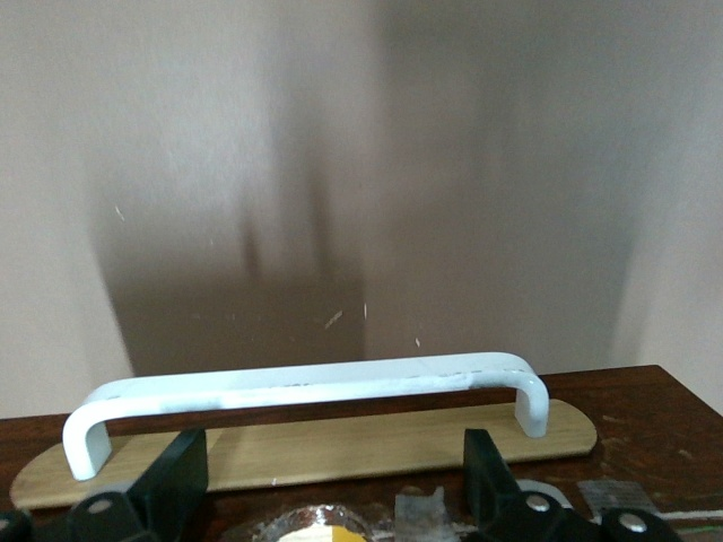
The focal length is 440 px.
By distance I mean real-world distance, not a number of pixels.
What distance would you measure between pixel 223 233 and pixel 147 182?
0.052 metres

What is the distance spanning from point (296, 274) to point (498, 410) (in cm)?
15.9

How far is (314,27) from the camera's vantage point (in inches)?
9.27

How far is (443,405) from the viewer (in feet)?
0.627

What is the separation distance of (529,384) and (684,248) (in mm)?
235

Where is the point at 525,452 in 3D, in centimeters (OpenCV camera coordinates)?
(5.9, 6.5, 16.1)

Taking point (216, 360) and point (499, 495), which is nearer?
point (499, 495)

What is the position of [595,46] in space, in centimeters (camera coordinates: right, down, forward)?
(13.4, -13.3, 25.2)

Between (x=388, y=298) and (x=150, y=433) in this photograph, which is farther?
(x=388, y=298)

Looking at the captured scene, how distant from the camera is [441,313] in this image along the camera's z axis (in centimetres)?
31.3

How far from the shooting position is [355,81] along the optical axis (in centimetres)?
24.8

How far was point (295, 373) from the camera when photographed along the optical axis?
6.08 inches

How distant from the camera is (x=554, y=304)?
0.318 m

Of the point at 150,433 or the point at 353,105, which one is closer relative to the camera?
the point at 150,433

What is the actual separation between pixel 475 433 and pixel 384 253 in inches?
6.45

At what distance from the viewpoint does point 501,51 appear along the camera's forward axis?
248 mm

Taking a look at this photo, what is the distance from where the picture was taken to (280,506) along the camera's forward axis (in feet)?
0.482

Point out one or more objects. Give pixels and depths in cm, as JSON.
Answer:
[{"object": "white U-shaped bar handle", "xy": [306, 390], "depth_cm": 14.7}]
